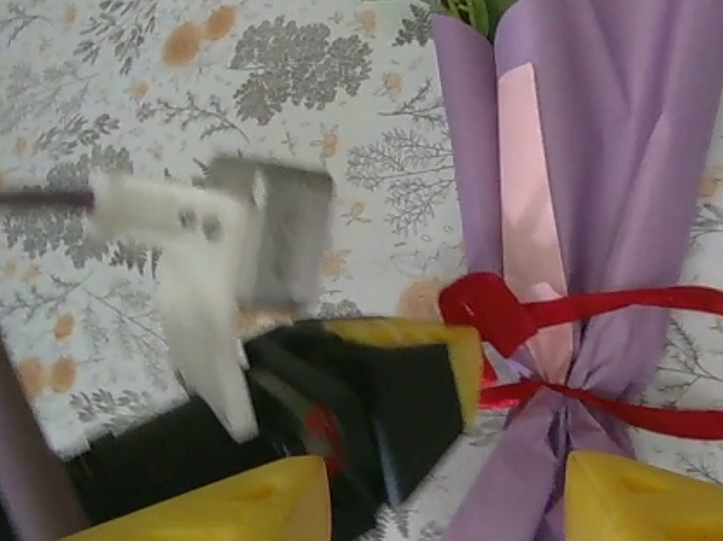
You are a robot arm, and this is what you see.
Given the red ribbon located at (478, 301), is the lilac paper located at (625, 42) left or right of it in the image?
Right.
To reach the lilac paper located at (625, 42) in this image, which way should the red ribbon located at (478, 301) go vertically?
Up.
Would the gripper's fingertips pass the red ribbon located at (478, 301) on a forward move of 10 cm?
No.
